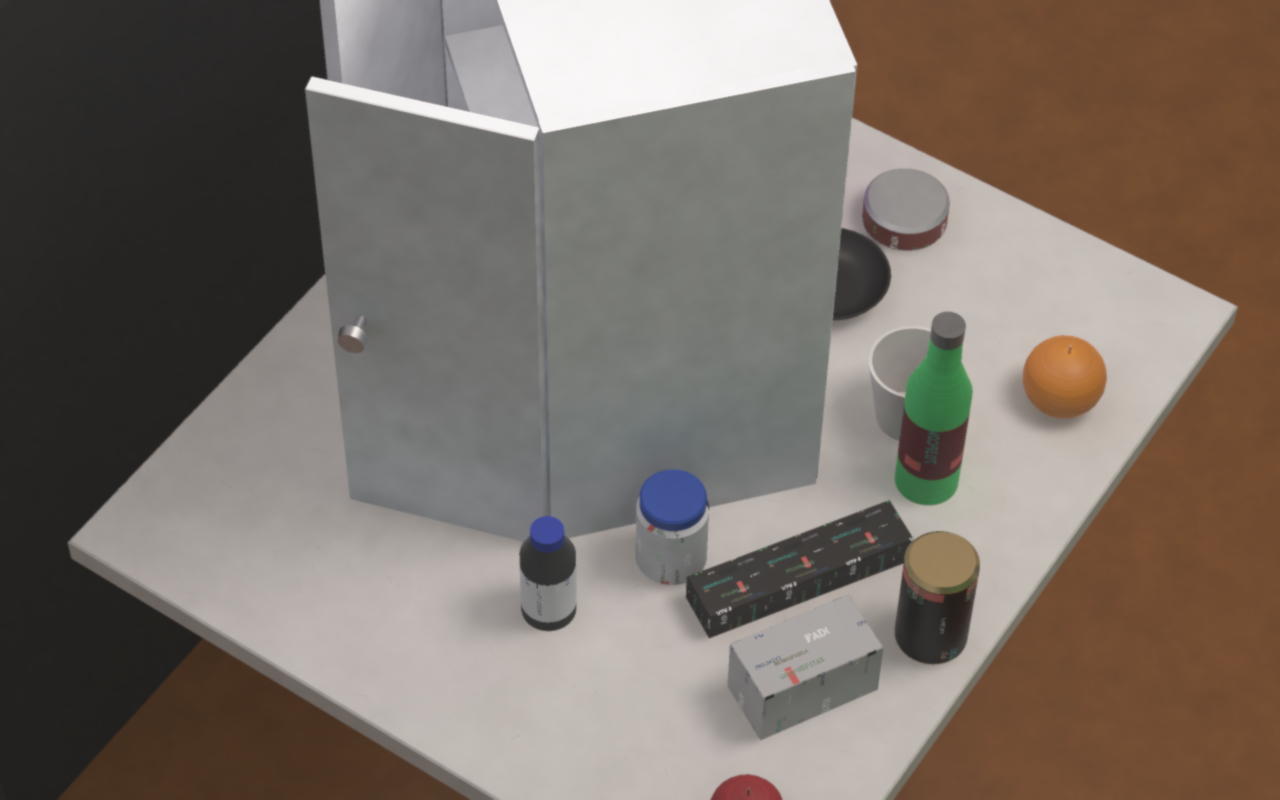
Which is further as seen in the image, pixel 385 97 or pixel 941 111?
pixel 941 111

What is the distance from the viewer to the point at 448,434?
9.010ft

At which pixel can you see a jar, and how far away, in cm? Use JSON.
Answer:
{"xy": [672, 527], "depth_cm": 274.7}

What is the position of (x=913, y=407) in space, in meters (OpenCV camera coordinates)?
(0.245, 0.007, 2.780)

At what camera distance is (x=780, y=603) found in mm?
2795

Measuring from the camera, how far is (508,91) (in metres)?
2.803

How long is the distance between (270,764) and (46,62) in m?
1.046

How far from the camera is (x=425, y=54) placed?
282.5 cm

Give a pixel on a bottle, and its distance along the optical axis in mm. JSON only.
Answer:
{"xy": [935, 417], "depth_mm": 2772}

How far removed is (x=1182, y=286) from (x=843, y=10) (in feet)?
4.413

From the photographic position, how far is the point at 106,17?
2857 millimetres

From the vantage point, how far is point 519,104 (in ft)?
9.165

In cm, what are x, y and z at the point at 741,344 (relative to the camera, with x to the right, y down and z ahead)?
(8.8, -4.8, 269.1)

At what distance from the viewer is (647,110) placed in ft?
7.946

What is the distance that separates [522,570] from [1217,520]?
131.6cm

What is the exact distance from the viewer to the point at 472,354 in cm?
264.3

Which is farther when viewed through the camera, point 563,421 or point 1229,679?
point 1229,679

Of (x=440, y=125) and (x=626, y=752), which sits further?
(x=626, y=752)

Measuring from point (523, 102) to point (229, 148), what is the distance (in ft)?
1.601
